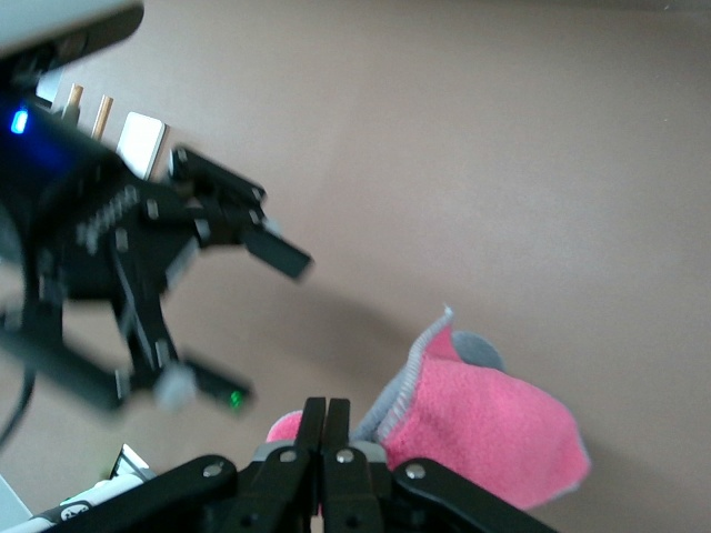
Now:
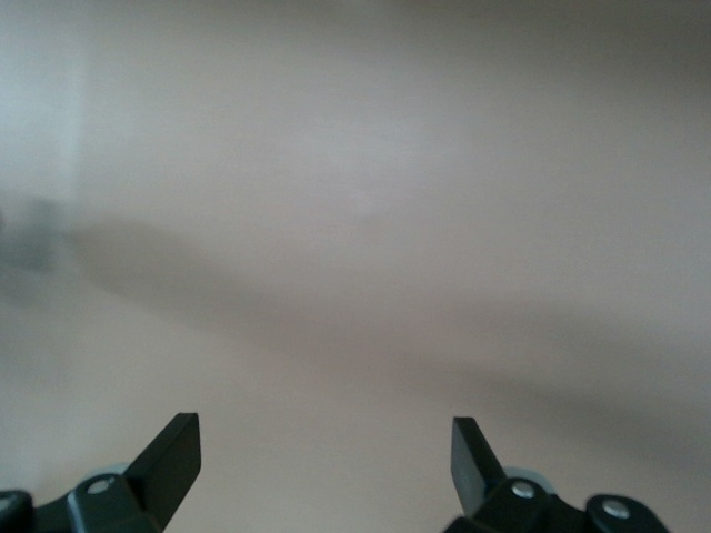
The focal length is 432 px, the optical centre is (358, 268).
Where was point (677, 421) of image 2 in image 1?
out of view
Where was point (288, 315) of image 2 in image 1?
[547, 349]
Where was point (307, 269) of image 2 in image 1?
[584, 302]
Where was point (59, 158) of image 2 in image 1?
[314, 145]
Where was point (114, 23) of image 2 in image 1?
[408, 30]
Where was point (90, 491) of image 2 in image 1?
on the gripper
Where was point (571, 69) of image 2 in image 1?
out of view
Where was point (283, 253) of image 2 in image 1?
[557, 280]
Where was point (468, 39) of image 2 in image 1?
out of view
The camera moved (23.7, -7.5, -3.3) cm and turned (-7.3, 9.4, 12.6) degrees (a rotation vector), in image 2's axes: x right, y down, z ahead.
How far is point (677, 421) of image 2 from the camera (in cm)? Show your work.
Match in image 1: out of view, so can't triangulate
Estimated depth: about 44.1 cm
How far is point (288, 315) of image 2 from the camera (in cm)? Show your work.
Match in image 1: (547, 349)
Lens distortion: small
Corrected for the turn = (547, 349) rotated by (7.3, -9.4, -12.6) degrees = (473, 258)
Parallax in x = 473 - 288 = 185 px
Pixels from centre = 473 - 358 = 115 px
Depth = (focal length * move right - pixels from centre * move ahead) / parallax = (432 * 23.7 - 115 * (-3.3)) / 185 = (10238.4 - (-379.5)) / 185 = 10617.9 / 185 = 57.4 cm
